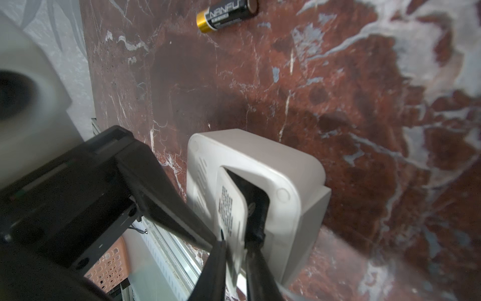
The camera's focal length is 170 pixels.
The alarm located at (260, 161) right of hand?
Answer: yes
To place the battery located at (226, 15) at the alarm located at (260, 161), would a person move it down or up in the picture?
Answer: down
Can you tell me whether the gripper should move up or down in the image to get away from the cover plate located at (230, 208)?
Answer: down
